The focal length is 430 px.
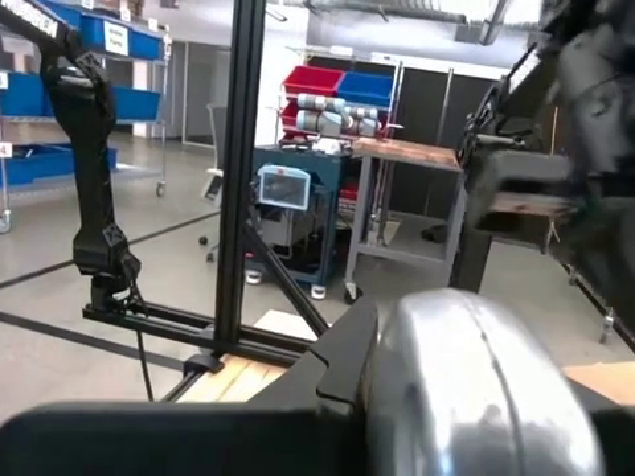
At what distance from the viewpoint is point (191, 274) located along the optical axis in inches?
113.12

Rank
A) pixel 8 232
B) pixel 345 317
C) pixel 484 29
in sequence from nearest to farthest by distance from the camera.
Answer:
pixel 345 317
pixel 8 232
pixel 484 29

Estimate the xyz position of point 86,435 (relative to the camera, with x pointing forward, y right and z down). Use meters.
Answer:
(0.037, -0.019, 0.016)

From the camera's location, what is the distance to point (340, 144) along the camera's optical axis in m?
2.545

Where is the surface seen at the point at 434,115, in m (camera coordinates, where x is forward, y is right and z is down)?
(4.377, 1.231, -1.280)

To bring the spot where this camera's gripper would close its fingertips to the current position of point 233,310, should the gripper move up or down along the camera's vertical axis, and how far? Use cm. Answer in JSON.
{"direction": "down", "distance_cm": 10.1}

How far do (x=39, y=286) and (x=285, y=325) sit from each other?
7.267 feet

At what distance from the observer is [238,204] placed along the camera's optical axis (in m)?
0.673

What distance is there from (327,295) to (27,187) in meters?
2.461

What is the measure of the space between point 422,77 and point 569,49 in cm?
449.7

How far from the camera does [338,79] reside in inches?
150.16

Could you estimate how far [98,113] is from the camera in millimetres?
657

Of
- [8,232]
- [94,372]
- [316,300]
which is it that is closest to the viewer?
[94,372]

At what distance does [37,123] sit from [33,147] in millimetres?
211

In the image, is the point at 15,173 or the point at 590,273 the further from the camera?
the point at 15,173

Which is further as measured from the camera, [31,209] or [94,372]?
[31,209]

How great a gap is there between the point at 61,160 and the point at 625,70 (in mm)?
4159

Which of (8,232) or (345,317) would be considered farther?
(8,232)

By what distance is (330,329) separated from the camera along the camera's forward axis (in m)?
0.084

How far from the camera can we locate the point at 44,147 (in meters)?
3.705

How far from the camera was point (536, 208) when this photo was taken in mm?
224

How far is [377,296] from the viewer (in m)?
2.735

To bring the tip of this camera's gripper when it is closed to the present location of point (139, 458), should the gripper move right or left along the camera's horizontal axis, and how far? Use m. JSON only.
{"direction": "left", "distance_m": 0.036}

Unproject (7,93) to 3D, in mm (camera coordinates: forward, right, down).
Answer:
(3149, -2116, -994)

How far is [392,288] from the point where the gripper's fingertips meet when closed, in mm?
2821

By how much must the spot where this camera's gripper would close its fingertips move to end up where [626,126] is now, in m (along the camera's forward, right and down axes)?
(0.111, 0.148, -0.081)

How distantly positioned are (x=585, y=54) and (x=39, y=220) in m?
4.039
